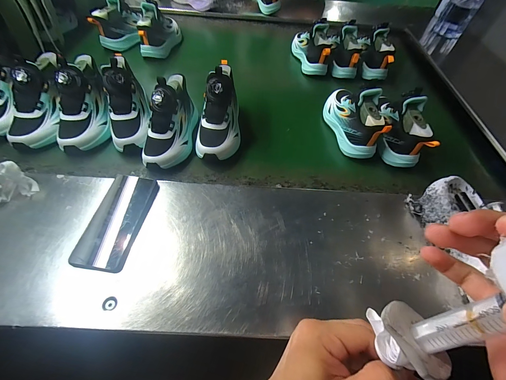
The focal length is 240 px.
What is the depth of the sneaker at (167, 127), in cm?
49.2
